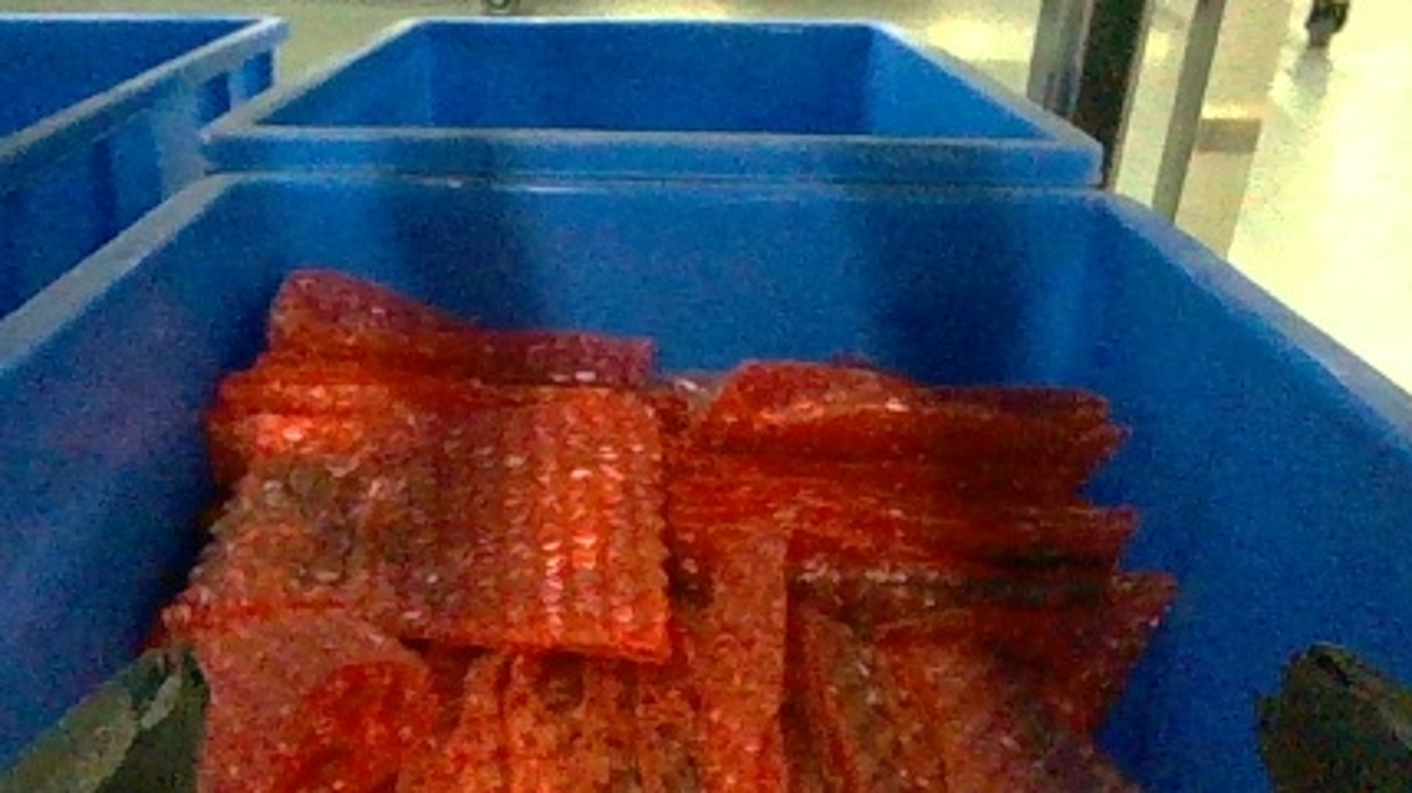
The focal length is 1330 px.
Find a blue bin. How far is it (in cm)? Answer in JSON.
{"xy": [521, 100], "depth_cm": 93.8}
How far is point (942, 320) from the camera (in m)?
0.514
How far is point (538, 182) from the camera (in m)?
0.503
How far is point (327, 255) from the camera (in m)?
0.509
